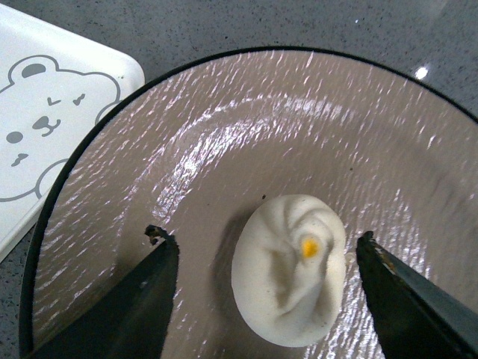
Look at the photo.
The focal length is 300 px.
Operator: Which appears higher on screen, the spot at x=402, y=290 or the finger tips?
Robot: The finger tips
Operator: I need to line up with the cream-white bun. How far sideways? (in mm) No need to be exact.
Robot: Right: 9 mm
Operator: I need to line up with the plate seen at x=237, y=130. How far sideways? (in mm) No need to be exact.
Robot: Left: 9 mm
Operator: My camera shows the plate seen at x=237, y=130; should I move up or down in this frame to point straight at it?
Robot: Up
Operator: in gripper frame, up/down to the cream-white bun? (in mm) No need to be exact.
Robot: Down: 6 mm
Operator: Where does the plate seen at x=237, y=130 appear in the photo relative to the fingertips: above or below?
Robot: Above
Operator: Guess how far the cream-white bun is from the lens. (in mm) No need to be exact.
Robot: ~105 mm
